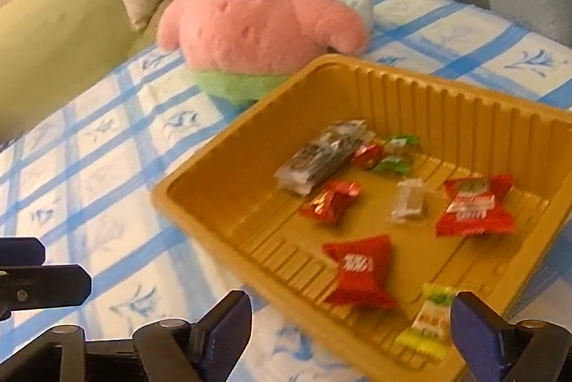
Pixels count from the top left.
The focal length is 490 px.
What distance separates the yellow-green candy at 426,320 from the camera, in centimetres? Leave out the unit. 28.3
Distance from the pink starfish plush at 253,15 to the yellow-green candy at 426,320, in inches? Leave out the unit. 12.6
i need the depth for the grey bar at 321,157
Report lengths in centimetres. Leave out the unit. 40.0
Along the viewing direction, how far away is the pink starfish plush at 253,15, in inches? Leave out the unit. 17.2
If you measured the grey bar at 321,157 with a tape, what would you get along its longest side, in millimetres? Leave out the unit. 90
